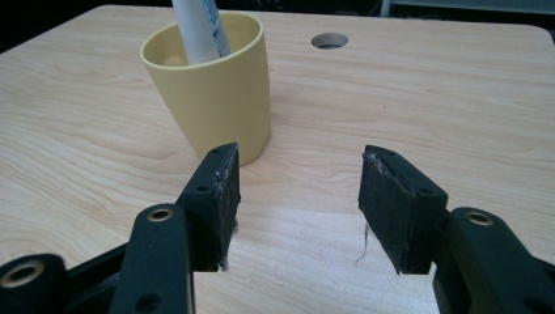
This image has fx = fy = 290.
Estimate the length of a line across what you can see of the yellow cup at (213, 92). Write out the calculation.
Actual size ≈ 7.5 cm
Opposite edges: (166, 103), (269, 80)
Apparent size = √((269 - 166)² + (103 - 80)²) = 106 px
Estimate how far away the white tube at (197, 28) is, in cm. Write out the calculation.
Actual size ≈ 2.5 cm
Opposite edges: (180, 33), (219, 23)
Apparent size = √((219 - 180)² + (33 - 23)²) = 40 px
Distance = focal length · actual size / apparent size = 290 · 2.5 / 40 = 18.1 cm
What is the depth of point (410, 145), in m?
0.239
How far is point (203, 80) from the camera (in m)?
0.174
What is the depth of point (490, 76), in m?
0.293
